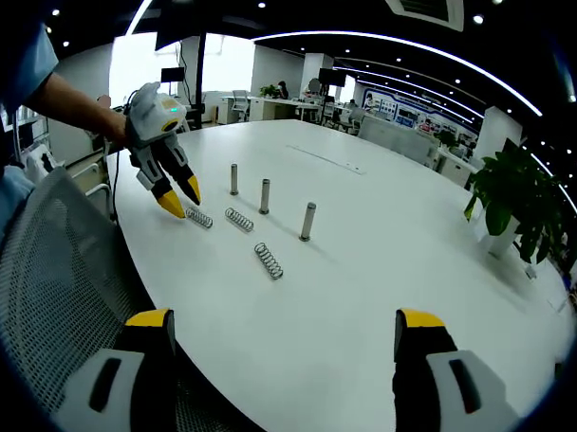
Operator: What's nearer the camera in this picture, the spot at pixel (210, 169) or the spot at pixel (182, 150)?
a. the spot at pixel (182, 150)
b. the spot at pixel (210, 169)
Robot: a. the spot at pixel (182, 150)
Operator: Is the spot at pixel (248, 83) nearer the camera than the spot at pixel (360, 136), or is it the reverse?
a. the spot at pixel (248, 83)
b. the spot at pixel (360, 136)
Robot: b. the spot at pixel (360, 136)
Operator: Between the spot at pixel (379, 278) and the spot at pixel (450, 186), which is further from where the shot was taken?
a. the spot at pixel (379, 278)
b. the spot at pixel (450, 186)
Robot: b. the spot at pixel (450, 186)
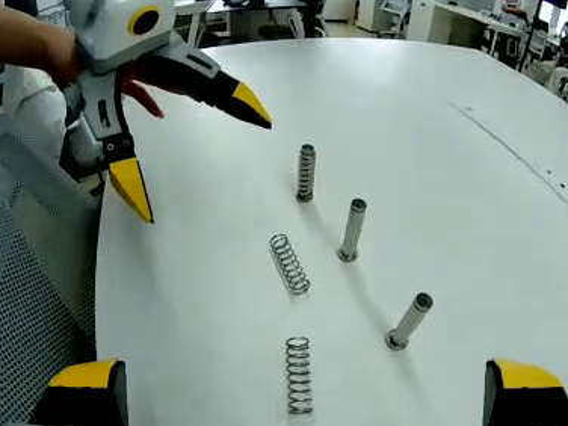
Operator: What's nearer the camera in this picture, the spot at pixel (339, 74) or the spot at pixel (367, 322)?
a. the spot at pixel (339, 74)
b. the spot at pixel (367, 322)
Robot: b. the spot at pixel (367, 322)
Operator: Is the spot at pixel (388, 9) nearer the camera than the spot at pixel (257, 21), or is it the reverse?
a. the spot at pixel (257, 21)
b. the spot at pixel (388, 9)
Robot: a. the spot at pixel (257, 21)
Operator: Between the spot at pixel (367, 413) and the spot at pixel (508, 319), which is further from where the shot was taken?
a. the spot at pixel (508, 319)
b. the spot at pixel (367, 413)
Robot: a. the spot at pixel (508, 319)
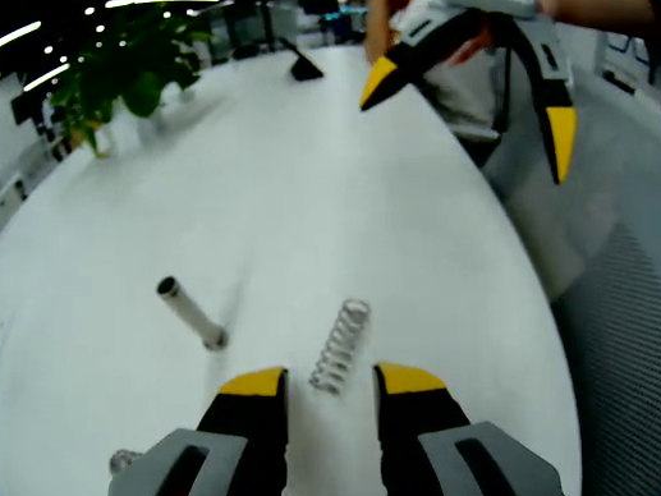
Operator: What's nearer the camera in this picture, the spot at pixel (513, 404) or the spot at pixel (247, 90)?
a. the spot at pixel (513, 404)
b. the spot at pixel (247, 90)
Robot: a. the spot at pixel (513, 404)
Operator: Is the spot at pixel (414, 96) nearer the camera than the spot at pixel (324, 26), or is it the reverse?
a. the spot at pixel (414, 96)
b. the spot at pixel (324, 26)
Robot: a. the spot at pixel (414, 96)
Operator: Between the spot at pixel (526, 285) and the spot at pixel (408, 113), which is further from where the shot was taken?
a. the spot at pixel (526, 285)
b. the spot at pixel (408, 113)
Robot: b. the spot at pixel (408, 113)
